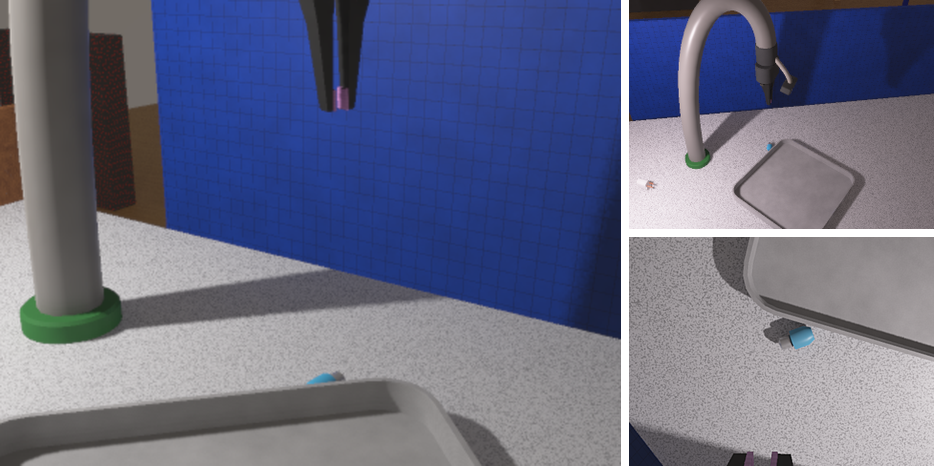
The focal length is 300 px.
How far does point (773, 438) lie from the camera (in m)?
0.355

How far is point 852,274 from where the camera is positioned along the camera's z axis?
301mm

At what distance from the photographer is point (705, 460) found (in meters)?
0.369

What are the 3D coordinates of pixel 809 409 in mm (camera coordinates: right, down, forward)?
(33, 67, 343)

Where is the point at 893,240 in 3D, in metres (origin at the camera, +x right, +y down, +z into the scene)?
(0.109, -0.108, 0.291)

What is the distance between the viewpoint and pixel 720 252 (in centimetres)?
30.7

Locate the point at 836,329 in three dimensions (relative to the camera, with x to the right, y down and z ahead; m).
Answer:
(0.054, -0.022, 0.291)

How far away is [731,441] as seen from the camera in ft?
1.182

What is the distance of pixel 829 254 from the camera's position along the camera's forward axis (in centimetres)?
29.8

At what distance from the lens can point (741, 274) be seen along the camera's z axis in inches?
12.25

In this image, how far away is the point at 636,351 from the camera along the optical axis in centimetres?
33.9

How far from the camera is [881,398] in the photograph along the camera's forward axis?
1.097 ft
